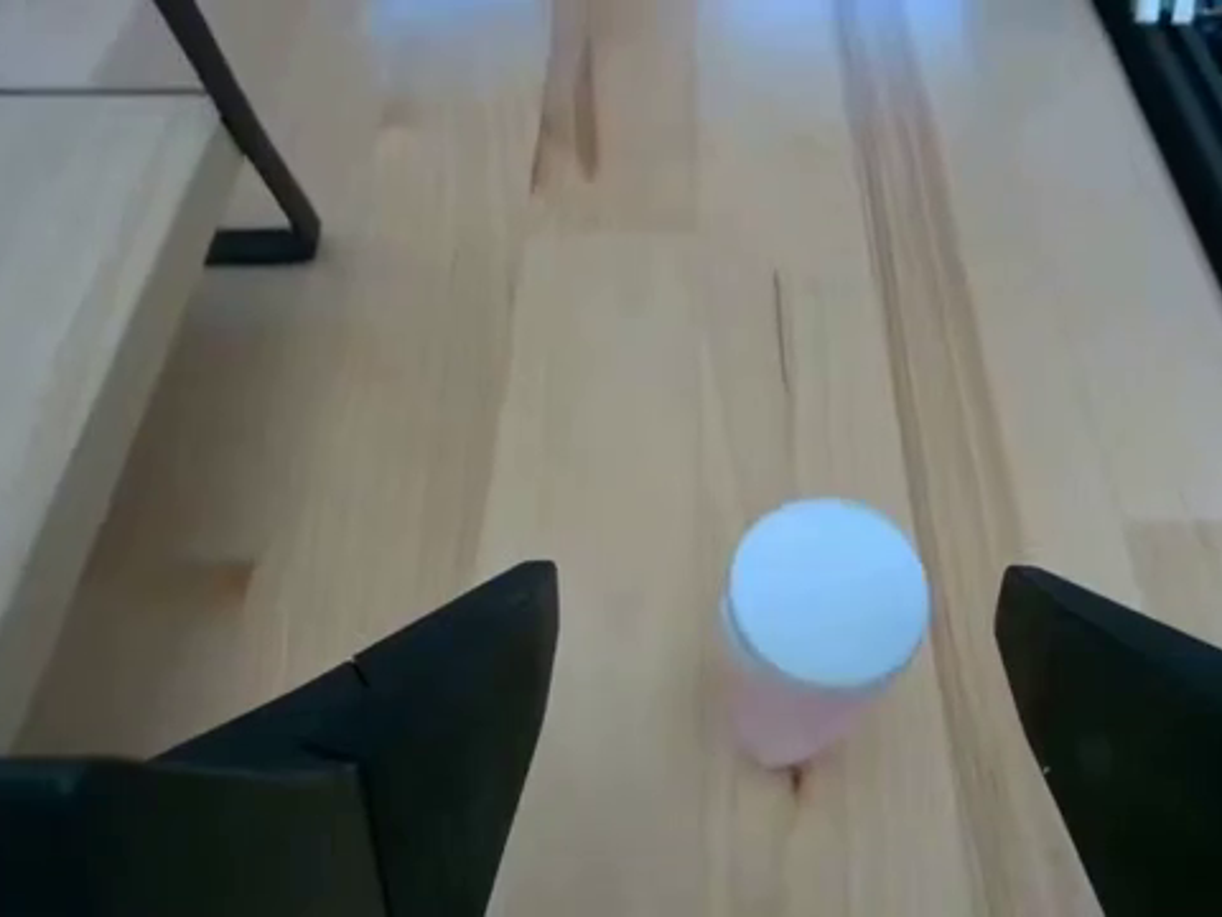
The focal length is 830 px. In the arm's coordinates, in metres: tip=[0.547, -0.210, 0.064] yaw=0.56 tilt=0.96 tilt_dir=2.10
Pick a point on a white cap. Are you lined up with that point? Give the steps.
White cap: pixel (826, 589)
Where the gripper would land if it went straight down: (781, 609)
Offset right in the picture ≈ 0.006 m
Offset up in the picture ≈ 0.002 m
Picture right, in the arm's axes = (cos(yaw), sin(yaw)) = (cos(0.56), sin(0.56)) = (0.847, 0.531)
Picture up, in the arm's axes = (-sin(yaw), cos(yaw)) = (-0.531, 0.847)
Move = offset right × picture right + offset up × picture up = 0.006 × (0.847, 0.531) + 0.002 × (-0.531, 0.847) = (0.004, 0.005) m
Goal = tip + move = (0.547, -0.210) + (0.004, 0.005) = (0.551, -0.205) m
Distance to move = √(0.004² + 0.005²) = 0.006 m
Lined up (within 0.02 m)? 0.006 < 0.02, so yes
